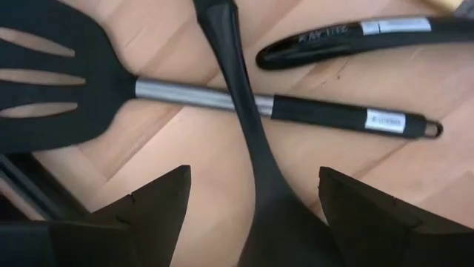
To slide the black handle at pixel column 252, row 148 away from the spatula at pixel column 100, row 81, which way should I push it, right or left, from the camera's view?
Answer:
right
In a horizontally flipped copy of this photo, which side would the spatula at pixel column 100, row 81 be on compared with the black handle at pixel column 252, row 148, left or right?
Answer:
right
